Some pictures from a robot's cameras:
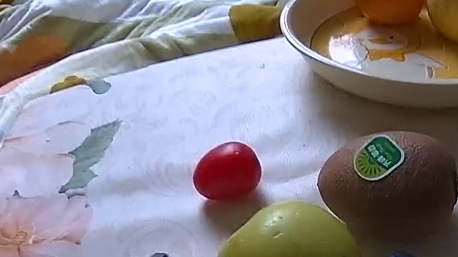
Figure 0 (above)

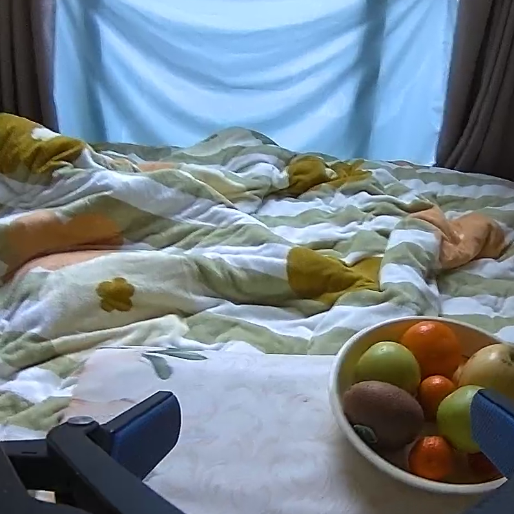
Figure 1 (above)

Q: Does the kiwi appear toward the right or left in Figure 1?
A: right
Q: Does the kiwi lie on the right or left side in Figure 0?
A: right
